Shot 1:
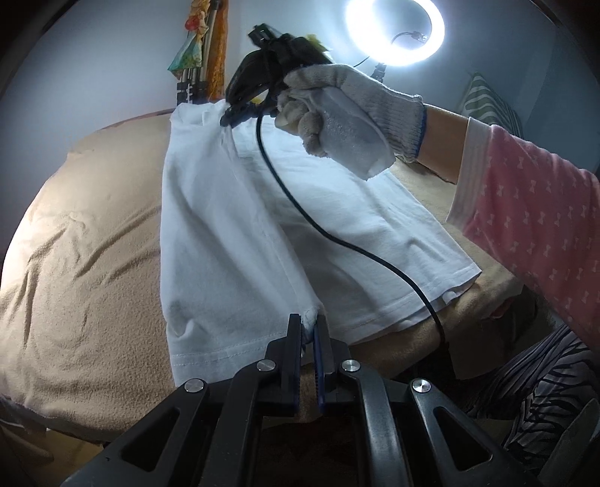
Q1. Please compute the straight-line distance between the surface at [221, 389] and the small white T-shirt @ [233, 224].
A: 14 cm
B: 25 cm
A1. A

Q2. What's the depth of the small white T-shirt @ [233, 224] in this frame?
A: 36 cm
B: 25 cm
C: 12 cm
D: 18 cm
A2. D

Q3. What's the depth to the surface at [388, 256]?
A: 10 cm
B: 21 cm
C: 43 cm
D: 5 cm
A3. B

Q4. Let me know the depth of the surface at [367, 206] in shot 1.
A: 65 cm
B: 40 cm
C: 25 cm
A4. C

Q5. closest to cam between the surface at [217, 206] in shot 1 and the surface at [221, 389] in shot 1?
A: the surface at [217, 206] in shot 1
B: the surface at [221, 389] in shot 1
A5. B

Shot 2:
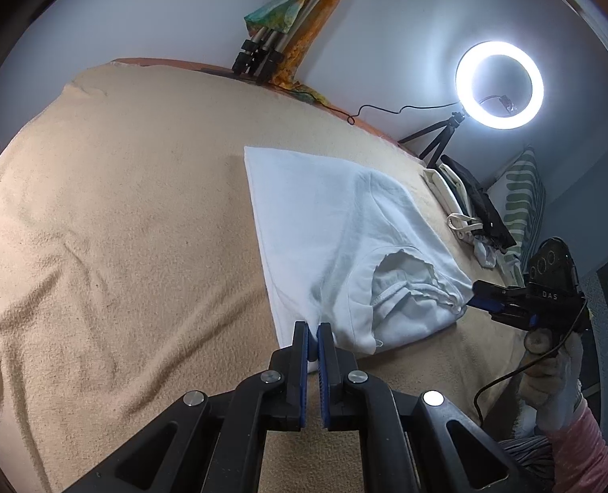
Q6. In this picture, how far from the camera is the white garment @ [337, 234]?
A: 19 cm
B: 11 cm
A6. A

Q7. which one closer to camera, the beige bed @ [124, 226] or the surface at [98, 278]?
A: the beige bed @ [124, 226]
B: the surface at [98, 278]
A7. B

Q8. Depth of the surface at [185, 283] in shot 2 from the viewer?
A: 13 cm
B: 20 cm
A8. A

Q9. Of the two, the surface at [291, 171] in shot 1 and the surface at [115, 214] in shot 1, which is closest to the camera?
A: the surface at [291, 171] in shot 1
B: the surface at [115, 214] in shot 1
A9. B

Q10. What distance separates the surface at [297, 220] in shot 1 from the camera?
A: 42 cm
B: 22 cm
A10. B

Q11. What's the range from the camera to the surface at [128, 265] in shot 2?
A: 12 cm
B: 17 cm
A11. A

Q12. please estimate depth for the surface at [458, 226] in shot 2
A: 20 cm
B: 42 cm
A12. B

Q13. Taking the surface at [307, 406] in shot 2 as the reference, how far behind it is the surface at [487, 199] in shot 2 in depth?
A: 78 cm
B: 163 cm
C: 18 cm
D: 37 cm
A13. D

